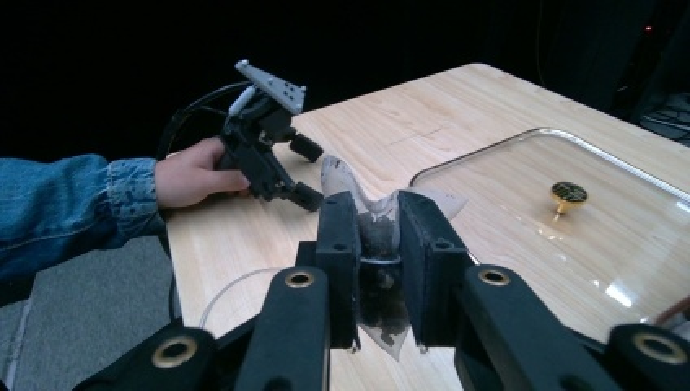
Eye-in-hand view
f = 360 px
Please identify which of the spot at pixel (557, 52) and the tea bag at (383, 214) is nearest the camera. the tea bag at (383, 214)
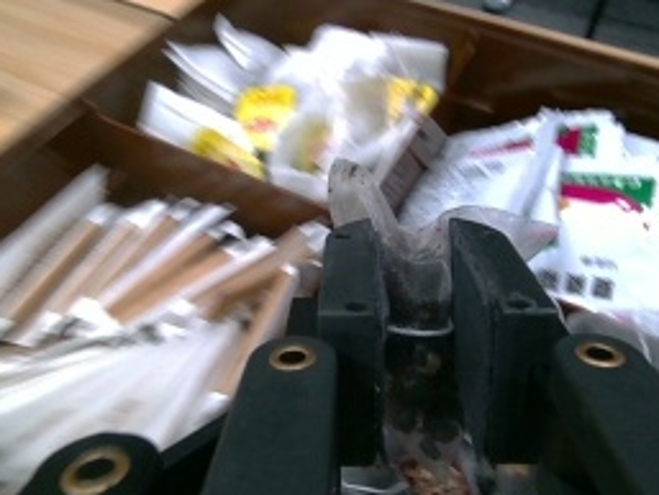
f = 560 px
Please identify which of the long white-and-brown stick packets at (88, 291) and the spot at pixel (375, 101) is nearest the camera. the long white-and-brown stick packets at (88, 291)
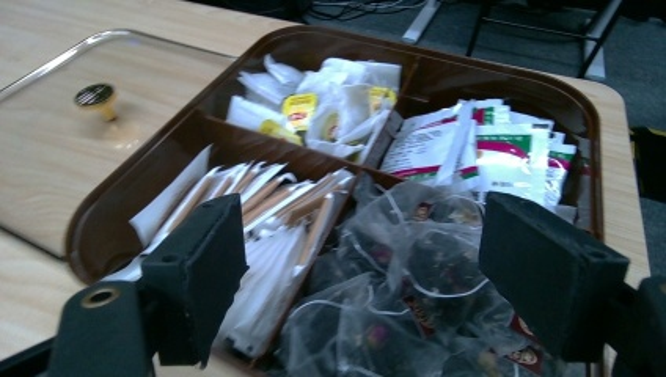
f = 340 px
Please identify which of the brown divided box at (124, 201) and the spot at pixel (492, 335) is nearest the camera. the spot at pixel (492, 335)
